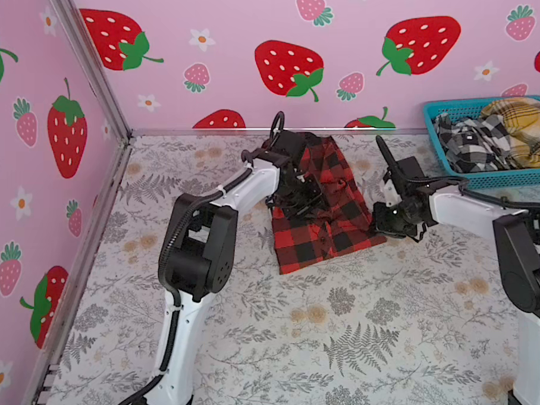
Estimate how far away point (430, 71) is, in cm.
112.2
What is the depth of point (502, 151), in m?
1.089
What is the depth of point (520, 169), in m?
1.080
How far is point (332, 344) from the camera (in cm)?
86.5
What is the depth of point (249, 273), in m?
0.960
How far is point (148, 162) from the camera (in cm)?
116.7
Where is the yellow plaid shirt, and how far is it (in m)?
(536, 137), 1.092 m
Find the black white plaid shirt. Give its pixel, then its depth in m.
(482, 144), 1.077 m
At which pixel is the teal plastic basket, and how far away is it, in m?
(511, 141), 1.104 m
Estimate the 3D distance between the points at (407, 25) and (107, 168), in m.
0.885
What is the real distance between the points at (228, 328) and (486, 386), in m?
0.509
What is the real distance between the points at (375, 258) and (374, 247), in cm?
2.6
